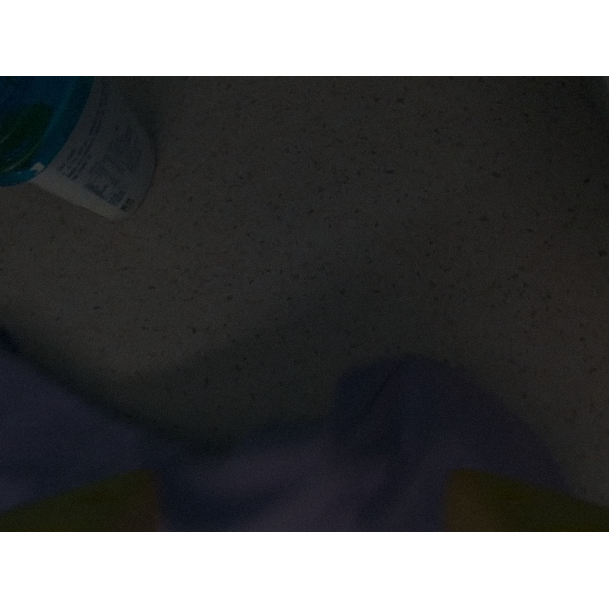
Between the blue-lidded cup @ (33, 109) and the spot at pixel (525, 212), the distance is 24.9 cm.
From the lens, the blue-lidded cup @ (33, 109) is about 24.0 cm away.
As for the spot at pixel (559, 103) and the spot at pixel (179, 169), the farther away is the spot at pixel (179, 169).
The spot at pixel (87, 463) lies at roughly 29.4 cm from the camera.
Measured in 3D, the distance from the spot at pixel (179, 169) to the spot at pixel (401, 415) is 20.8 cm.
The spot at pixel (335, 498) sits 24.6 cm from the camera.
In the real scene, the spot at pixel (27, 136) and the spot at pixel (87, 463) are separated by 18.0 cm, point to point.
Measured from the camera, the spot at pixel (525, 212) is 27.1 cm away.
